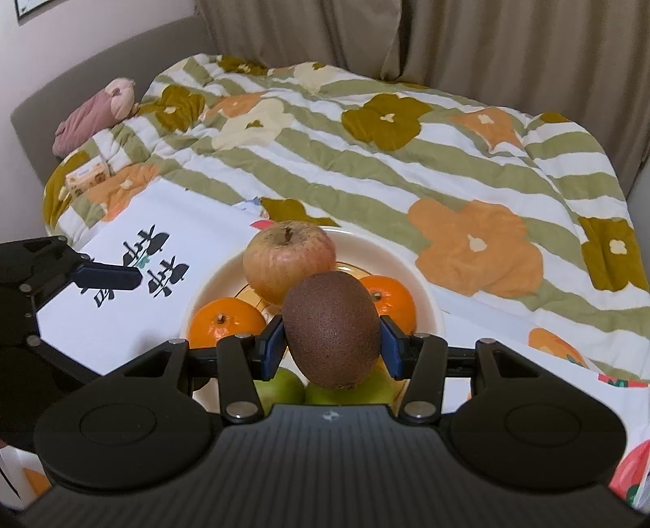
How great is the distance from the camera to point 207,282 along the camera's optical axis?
24.4cm

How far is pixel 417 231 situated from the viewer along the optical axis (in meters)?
0.54

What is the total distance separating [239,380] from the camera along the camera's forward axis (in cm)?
7.0

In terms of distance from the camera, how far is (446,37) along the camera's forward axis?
84.9 cm

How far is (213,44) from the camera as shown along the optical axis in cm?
130.1

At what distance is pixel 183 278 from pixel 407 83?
1080 mm

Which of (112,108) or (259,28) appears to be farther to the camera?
(259,28)

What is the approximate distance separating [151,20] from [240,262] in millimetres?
1579

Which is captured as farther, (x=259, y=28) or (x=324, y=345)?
(x=259, y=28)

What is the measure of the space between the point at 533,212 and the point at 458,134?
0.883 ft

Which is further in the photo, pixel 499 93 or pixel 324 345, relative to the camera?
pixel 499 93

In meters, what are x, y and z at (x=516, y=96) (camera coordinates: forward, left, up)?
(0.873, -0.706, 0.578)

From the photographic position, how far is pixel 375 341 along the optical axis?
12.5 centimetres

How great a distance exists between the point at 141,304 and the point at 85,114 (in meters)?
1.05

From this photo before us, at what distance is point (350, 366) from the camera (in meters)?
0.12

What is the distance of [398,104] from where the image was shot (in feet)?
2.63

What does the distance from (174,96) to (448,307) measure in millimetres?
1224

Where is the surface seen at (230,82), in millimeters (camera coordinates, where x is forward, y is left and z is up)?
(1099, 418, 712)

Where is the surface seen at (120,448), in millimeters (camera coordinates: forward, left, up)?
(37, 38, -37)

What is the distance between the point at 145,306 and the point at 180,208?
151mm

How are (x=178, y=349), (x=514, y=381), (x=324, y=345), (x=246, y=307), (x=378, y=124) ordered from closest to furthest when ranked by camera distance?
(x=514, y=381), (x=178, y=349), (x=324, y=345), (x=246, y=307), (x=378, y=124)

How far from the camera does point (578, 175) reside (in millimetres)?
594

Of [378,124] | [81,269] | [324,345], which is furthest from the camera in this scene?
[378,124]
